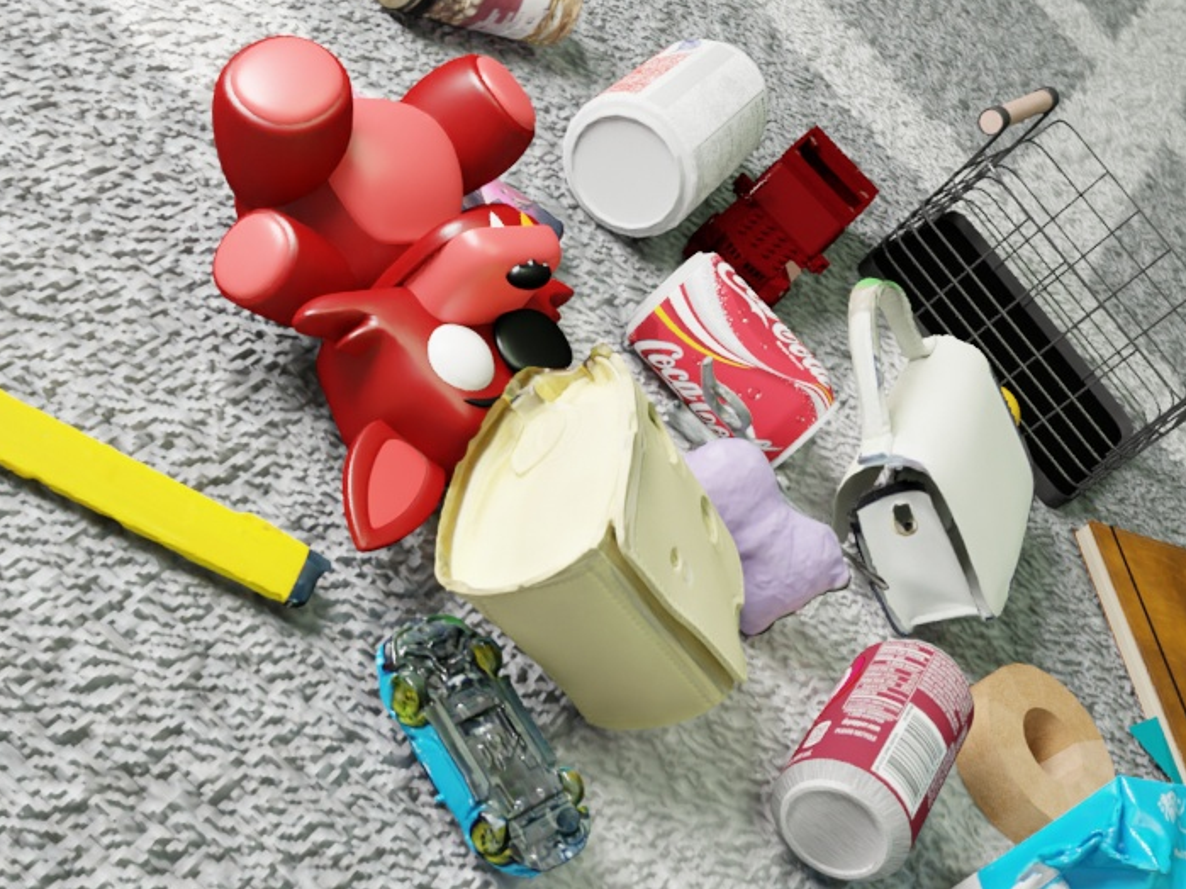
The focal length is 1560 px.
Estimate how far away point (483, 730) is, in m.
0.557
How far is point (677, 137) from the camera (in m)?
0.826
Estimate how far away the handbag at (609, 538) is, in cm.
61.0
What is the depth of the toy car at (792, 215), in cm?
92.1
